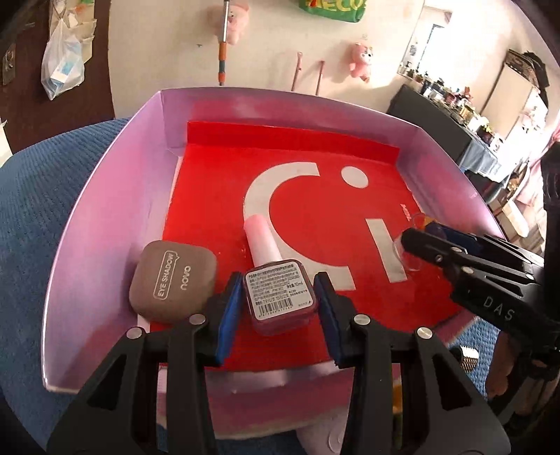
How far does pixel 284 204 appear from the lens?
0.182 m

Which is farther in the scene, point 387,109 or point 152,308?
point 387,109

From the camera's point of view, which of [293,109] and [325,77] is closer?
[293,109]

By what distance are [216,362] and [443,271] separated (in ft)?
0.450

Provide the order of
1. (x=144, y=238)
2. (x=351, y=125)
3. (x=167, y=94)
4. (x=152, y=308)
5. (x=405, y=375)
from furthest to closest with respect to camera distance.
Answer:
(x=351, y=125), (x=167, y=94), (x=144, y=238), (x=152, y=308), (x=405, y=375)

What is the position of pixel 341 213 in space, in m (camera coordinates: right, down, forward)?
(0.057, -0.009, 0.189)

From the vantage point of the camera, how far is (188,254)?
0.116 m

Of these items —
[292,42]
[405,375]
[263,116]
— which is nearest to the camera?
[405,375]

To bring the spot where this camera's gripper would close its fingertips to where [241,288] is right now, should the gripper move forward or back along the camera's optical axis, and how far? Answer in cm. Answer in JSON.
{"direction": "back", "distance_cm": 2.0}

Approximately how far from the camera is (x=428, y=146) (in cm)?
21.9

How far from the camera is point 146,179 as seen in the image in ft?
0.464

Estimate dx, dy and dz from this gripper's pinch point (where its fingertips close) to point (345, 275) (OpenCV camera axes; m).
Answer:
(0.050, 0.003, 0.021)

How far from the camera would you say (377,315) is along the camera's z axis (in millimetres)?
135

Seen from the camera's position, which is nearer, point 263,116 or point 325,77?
point 263,116

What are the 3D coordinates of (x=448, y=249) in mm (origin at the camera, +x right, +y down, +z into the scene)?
(110, 17, 107)

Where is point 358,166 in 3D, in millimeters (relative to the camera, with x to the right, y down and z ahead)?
(95, -67, 236)

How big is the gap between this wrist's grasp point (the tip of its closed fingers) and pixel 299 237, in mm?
44

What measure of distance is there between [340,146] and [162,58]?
1.161 metres

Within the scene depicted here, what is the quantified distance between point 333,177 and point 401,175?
11.5 cm

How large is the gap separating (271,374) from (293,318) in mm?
41

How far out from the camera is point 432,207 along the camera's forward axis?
22.4cm

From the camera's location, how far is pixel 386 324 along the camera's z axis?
0.131 m

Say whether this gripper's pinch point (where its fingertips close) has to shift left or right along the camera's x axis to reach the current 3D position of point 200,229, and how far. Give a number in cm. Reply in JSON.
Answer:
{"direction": "left", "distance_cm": 5.6}

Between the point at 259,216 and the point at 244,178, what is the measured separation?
0.186ft

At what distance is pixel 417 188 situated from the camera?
0.247m

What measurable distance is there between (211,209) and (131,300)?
0.307 feet

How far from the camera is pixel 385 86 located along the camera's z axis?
111.9cm
